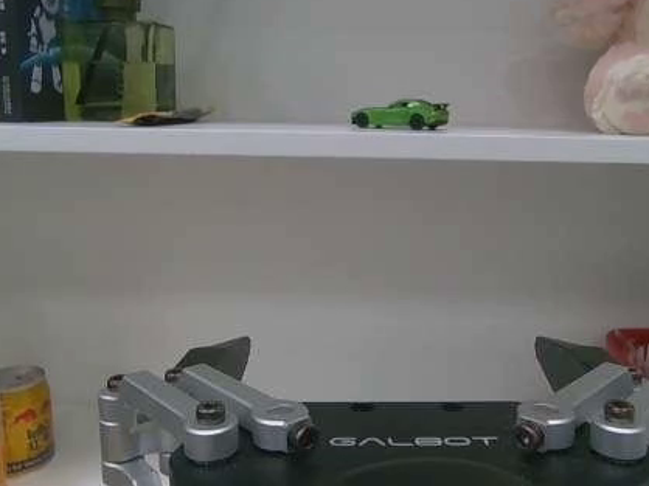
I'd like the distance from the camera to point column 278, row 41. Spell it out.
Twenty-six inches.
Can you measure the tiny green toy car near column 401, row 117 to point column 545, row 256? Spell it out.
Twelve inches.
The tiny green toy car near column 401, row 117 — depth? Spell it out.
Nineteen inches.
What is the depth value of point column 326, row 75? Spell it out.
Twenty-six inches.
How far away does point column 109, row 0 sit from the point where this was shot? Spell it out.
Twenty-one inches.
